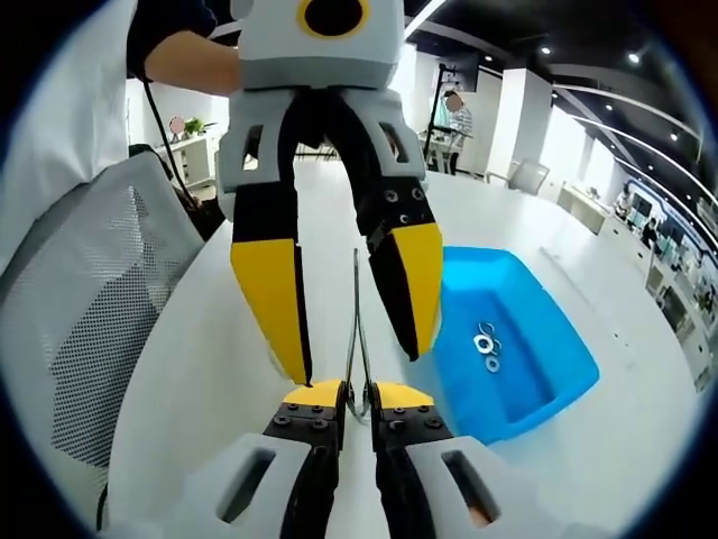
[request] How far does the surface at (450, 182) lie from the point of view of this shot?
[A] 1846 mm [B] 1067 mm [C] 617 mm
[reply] C
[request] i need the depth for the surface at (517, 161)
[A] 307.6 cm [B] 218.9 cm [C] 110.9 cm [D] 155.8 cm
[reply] A
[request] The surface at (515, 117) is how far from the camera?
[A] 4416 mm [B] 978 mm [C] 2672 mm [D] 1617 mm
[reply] C
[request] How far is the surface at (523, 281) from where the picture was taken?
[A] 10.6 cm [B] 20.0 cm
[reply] B
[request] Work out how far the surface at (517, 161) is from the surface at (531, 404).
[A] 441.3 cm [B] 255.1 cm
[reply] A
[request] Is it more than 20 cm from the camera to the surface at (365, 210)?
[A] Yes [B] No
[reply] B
